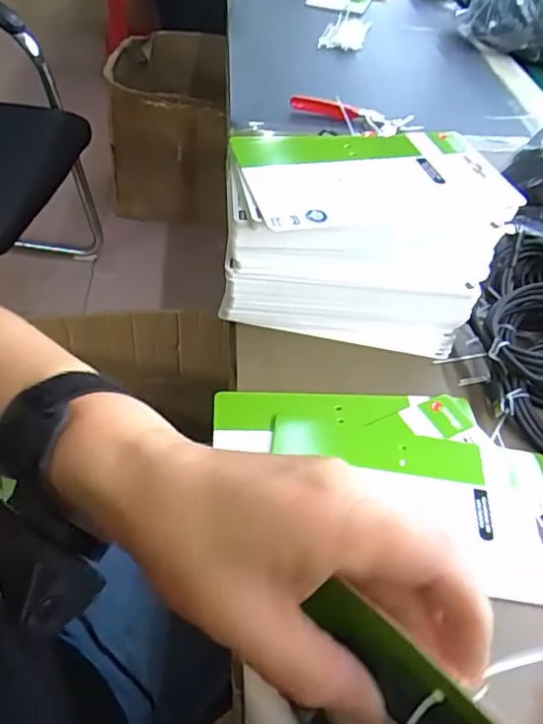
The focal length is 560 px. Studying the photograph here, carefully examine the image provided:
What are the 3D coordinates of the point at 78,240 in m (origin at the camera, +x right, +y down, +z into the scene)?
(-0.532, -0.336, 1.535)

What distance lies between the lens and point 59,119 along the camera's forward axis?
3.961ft

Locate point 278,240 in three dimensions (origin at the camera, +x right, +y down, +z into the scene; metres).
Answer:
(0.005, -0.079, 0.362)

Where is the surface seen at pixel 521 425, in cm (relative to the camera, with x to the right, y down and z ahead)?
(17.2, 4.4, 38.2)

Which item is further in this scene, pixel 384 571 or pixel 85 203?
pixel 85 203

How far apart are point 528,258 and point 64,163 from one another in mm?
1074

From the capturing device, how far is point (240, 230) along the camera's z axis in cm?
34.9

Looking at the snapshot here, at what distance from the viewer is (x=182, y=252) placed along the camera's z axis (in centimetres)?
167.3

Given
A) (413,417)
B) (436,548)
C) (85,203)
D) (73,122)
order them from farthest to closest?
(85,203) > (73,122) > (413,417) > (436,548)

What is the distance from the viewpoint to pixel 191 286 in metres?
1.704

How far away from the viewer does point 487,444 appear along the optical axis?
1.216 ft

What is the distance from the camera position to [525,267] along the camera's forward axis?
0.484 metres

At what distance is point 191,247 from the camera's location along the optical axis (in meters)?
1.667

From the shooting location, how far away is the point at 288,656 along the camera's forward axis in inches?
6.71

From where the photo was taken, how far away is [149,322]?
2.714 feet

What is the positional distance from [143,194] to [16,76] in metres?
0.461

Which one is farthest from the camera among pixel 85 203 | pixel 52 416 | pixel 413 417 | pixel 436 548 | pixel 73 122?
pixel 85 203

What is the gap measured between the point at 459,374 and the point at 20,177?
1.172 meters

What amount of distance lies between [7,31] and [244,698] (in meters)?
1.324

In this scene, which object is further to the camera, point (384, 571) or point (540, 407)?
point (540, 407)

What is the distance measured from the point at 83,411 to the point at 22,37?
1.249 m

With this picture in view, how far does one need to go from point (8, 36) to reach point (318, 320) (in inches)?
44.67
